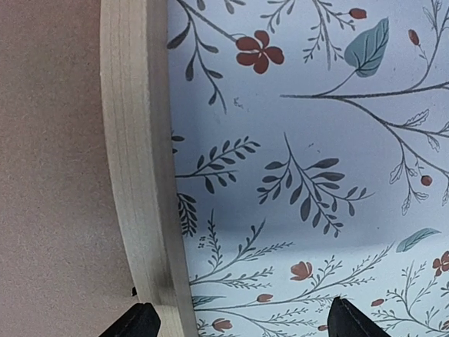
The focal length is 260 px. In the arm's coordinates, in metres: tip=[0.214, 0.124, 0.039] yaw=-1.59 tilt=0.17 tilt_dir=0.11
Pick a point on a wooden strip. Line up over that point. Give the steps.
Wooden strip: at (134, 25)
Where the gripper would land: (241, 271)
Error right in the image ≈ -0.033 m
Error up in the image ≈ 0.108 m
Image right, in the arm's axes = (cos(yaw), sin(yaw)) = (cos(-1.59), sin(-1.59)) = (-0.019, -1.000)
Image up, in the arm's axes = (-sin(yaw), cos(yaw)) = (1.000, -0.019)
Move = error right × image right + error up × image up = -0.033 × (-0.019, -1.000) + 0.108 × (1.000, -0.019) = (0.109, 0.031) m
Goal = tip + move = (0.214, 0.124) + (0.109, 0.031) = (0.323, 0.155) m
Length of the move = √(0.109² + 0.031²) = 0.113 m
Lined up to begin with (within 0.02 m)? 0.113 ≥ 0.02, so no
